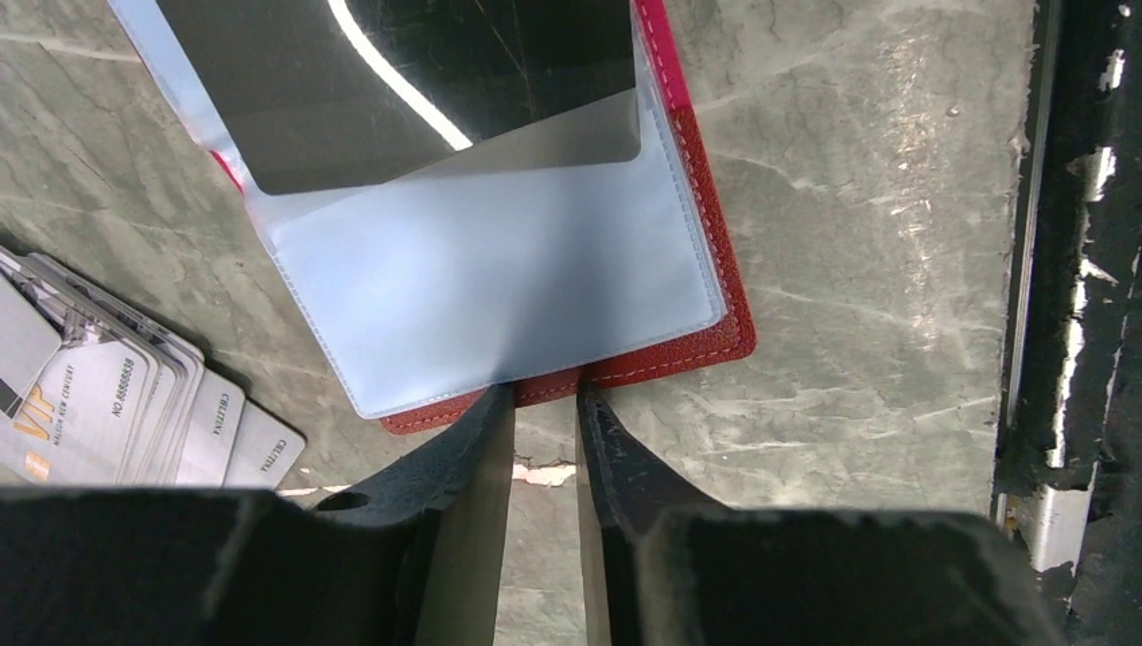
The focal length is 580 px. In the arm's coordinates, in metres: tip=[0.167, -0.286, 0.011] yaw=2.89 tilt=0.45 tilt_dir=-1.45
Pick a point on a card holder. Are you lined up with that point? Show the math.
Card holder: pixel (481, 275)
Going straight down, the gripper lands at: (546, 391)
Offset right in the picture ~ -0.012 m
Offset up in the picture ~ 0.035 m
Picture right, in the arm's axes = (cos(yaw), sin(yaw)) = (cos(2.89), sin(2.89)) = (-0.969, 0.249)
Picture up, in the arm's axes = (-sin(yaw), cos(yaw)) = (-0.249, -0.969)
Move = offset right * picture right + offset up * picture up = -0.012 * (-0.969, 0.249) + 0.035 * (-0.249, -0.969) = (0.003, -0.037) m
Goal = tip + move = (0.167, -0.286) + (0.003, -0.037) = (0.170, -0.323) m
Distance to move = sqrt(0.003**2 + (-0.037)**2) = 0.037 m
Lined up (within 0.02 m)? 0.037 >= 0.02, so no
